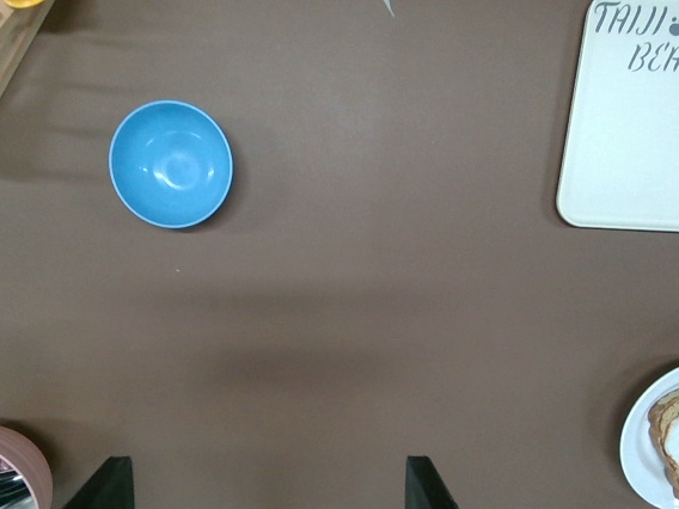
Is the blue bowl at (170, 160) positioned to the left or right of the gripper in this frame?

left

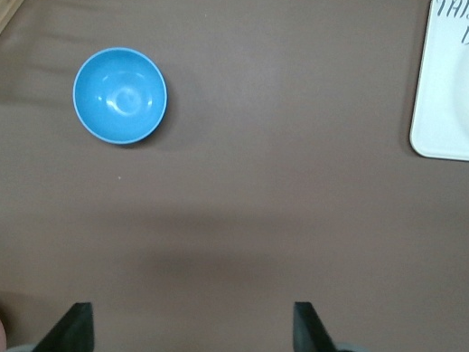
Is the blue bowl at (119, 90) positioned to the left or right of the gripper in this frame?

left

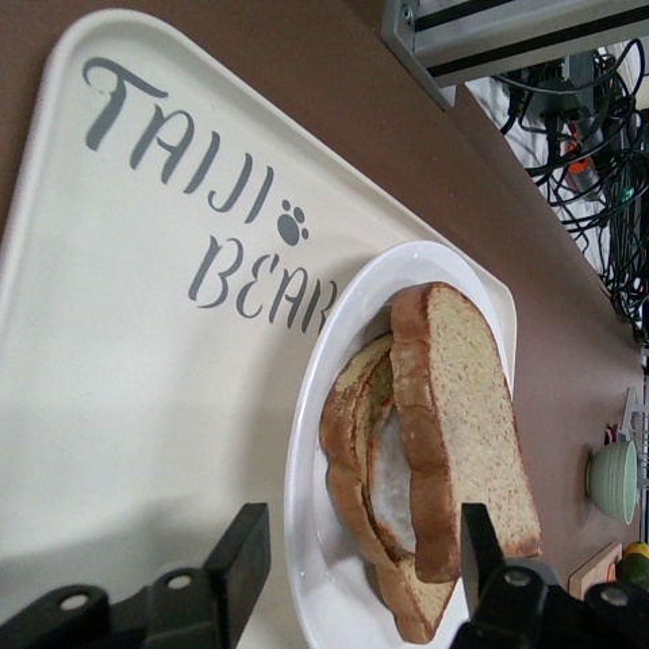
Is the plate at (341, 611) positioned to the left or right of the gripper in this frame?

left

